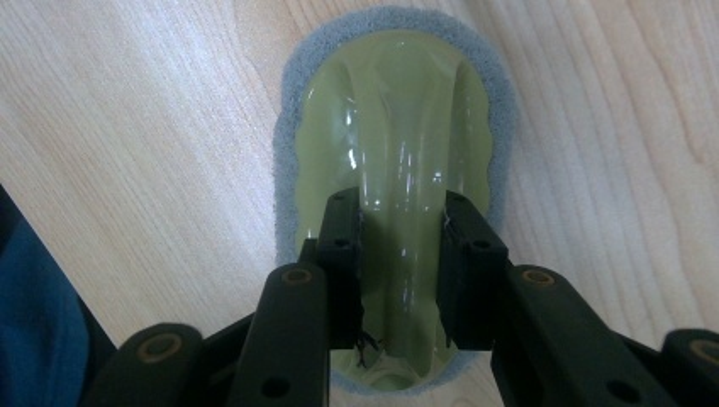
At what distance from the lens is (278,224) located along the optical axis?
0.495 ft

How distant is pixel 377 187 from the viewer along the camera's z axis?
0.088m

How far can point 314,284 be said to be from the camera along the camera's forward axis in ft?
0.229

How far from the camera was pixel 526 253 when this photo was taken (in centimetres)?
15.7

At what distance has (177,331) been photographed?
0.201 feet

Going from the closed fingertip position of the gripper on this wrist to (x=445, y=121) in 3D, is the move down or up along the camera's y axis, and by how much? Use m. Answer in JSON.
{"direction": "up", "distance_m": 0.026}

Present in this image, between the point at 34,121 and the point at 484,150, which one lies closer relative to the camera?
the point at 484,150

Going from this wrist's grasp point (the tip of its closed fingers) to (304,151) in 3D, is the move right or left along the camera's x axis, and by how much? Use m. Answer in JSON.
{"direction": "left", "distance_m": 0.024}

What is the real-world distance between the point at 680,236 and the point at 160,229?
0.219 meters

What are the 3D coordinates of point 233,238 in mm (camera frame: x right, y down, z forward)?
(-52, 15, 153)

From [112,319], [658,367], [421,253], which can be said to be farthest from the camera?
[112,319]

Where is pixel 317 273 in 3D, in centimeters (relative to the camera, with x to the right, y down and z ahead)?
(-0.8, 1.4, 7.3)

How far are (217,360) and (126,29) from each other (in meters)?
0.131

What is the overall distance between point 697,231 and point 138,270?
0.780ft

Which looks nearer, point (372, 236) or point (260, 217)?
point (372, 236)

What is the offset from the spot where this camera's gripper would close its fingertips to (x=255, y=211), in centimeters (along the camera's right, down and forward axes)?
(-5.1, -0.3, 3.8)

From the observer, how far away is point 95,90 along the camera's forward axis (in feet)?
0.459

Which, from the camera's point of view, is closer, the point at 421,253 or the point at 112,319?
the point at 421,253

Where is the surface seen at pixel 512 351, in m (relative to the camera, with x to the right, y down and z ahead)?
(0.029, 0.028, 0.070)

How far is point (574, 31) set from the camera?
13.7 centimetres

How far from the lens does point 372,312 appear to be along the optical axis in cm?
9.1

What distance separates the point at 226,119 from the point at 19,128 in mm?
81

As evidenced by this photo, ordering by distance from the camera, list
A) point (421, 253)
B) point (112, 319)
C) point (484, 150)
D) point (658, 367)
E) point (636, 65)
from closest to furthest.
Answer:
point (658, 367) → point (421, 253) → point (484, 150) → point (636, 65) → point (112, 319)

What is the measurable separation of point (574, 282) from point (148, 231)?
0.183 meters

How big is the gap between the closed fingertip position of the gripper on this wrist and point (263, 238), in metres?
0.064

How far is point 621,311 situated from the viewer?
0.535 feet

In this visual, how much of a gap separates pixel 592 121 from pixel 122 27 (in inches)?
7.19
